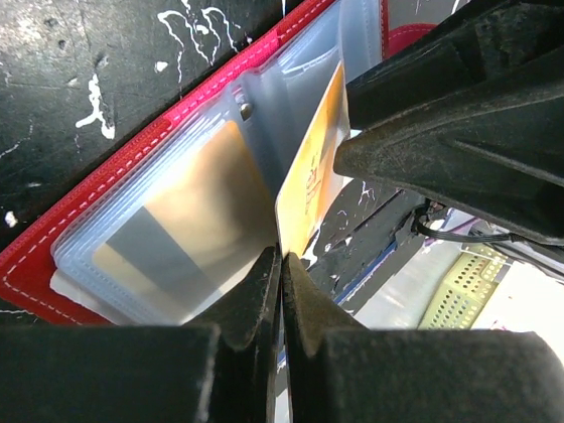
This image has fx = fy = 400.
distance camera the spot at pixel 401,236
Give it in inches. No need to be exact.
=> 14 inches
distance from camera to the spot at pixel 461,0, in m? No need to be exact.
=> 0.22 metres
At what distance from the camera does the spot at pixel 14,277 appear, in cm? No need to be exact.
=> 9 centimetres
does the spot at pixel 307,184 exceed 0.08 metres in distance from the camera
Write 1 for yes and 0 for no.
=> 1
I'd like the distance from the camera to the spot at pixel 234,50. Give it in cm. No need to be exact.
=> 11 centimetres
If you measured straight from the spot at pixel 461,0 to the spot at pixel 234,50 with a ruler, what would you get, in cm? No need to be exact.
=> 17 centimetres
